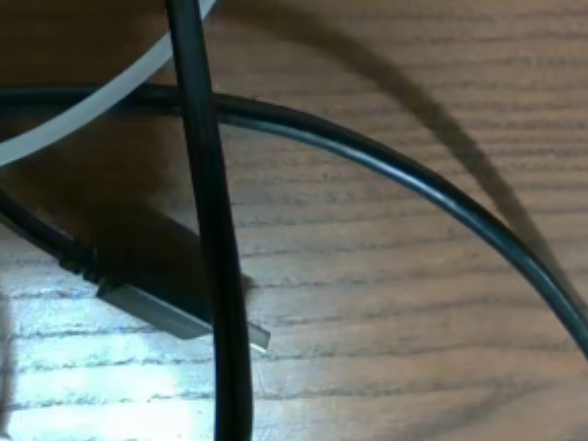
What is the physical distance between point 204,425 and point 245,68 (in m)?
0.077

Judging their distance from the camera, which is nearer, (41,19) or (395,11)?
(41,19)

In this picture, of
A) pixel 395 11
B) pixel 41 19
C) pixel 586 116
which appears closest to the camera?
pixel 41 19

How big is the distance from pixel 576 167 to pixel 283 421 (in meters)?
0.087

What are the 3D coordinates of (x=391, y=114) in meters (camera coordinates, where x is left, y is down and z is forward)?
(-0.019, -0.021, 0.137)

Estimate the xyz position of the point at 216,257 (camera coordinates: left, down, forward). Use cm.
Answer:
(1.1, 0.5, 9.1)

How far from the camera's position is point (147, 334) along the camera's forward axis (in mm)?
133

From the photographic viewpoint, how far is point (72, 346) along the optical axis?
5.05 inches

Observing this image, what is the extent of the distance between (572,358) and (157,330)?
10.6cm

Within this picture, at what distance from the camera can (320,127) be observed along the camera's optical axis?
13.1cm

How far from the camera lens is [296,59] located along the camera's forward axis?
0.128 metres

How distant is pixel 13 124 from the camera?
4.50 inches

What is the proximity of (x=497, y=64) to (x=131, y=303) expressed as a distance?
8.8cm

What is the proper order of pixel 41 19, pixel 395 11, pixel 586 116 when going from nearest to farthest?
1. pixel 41 19
2. pixel 395 11
3. pixel 586 116

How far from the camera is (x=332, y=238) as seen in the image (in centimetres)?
14.1

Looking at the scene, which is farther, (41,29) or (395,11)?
(395,11)

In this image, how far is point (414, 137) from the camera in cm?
14.0

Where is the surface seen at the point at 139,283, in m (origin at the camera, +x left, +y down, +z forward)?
(0.030, 0.012, 0.125)

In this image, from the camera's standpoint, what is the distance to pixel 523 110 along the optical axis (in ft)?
0.483

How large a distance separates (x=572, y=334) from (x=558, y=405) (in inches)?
0.85

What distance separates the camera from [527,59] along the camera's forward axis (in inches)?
5.67

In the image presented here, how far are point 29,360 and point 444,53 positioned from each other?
103mm

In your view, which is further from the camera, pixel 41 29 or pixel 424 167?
pixel 424 167
